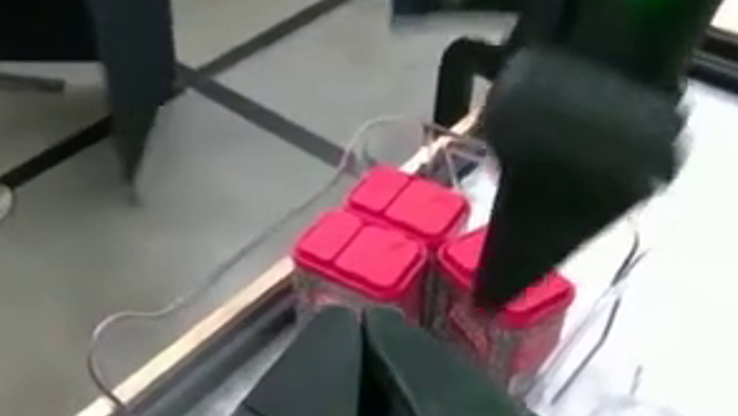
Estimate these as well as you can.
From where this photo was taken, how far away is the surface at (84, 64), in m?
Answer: It's about 2.41 meters away.
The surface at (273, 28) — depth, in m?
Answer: Estimated at 2.62 meters.
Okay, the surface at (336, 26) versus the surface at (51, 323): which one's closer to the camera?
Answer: The nearer one is the surface at (51, 323).
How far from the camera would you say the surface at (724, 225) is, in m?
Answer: About 0.60 meters.
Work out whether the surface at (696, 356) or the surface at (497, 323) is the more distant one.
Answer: The surface at (696, 356) is the more distant one.
